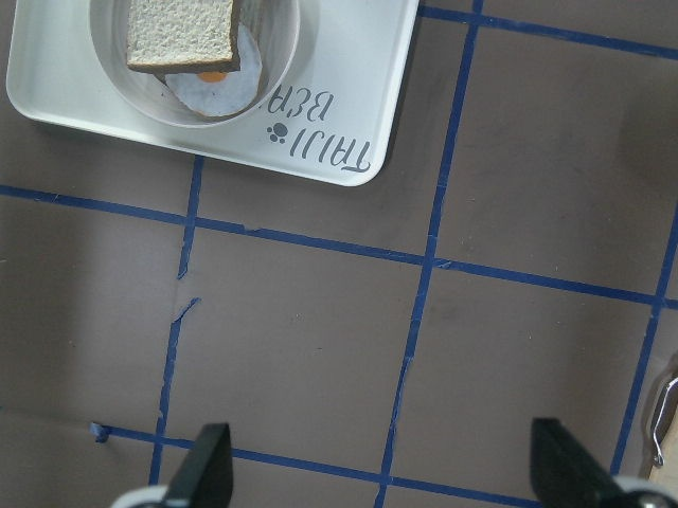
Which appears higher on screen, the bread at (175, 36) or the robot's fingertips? The bread at (175, 36)
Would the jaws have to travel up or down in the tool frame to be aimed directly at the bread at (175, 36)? Up
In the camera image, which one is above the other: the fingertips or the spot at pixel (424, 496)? The fingertips
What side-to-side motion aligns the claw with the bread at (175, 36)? Left 15.2 centimeters
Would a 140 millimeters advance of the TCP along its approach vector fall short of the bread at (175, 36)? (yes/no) Yes
